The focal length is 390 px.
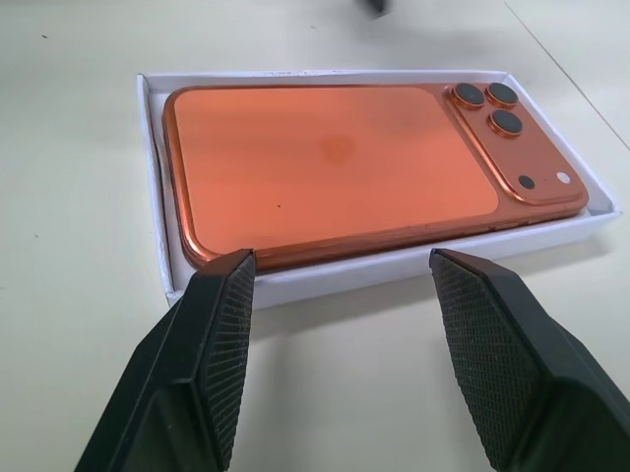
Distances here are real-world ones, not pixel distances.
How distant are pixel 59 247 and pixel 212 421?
9.1cm

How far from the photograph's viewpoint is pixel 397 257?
0.12 meters

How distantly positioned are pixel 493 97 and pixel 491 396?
0.511 ft

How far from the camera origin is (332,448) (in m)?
0.10

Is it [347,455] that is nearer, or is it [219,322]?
[219,322]

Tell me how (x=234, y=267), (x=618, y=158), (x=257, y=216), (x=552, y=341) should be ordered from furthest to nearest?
(x=618, y=158)
(x=257, y=216)
(x=234, y=267)
(x=552, y=341)

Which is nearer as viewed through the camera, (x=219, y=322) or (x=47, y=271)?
(x=219, y=322)

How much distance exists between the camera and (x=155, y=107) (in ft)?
0.49

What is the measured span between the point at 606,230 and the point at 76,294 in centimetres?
21.3

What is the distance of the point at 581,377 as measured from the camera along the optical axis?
56mm

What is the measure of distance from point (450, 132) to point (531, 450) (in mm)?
132

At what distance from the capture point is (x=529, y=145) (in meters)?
0.17

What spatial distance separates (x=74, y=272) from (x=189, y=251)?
4.1 cm

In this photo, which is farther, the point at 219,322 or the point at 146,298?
the point at 146,298

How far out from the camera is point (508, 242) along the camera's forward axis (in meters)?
0.14

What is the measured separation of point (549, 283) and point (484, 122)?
75 mm

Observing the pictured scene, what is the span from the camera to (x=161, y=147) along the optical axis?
136mm

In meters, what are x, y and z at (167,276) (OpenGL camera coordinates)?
(-0.041, -0.012, -0.111)

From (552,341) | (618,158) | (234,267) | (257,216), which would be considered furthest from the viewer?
(618,158)

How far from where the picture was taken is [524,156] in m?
0.16

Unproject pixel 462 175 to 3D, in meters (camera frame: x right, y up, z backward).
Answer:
(0.059, 0.023, -0.149)

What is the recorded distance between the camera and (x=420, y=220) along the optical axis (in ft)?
0.42

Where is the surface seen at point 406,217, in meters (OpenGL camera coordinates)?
(0.032, 0.006, -0.127)
